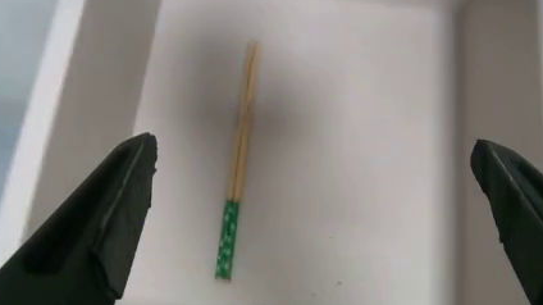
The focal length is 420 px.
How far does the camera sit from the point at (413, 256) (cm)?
37.5 centimetres
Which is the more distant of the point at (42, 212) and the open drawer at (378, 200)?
the open drawer at (378, 200)
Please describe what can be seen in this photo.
A pair of thin wooden sticks, which look like chopsticks with green patterned ends, lies flat in a white box or drawer. The rest of the space around them is nearly empty. Two black gripper fingers show at the left and right edges.
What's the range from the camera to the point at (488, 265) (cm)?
32.8 centimetres
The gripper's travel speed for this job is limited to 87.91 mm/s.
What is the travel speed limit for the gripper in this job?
The travel speed limit is 87.91 mm/s.
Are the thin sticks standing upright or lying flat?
Lying flat
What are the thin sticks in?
A white box or drawer
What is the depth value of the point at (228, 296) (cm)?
36.7 centimetres
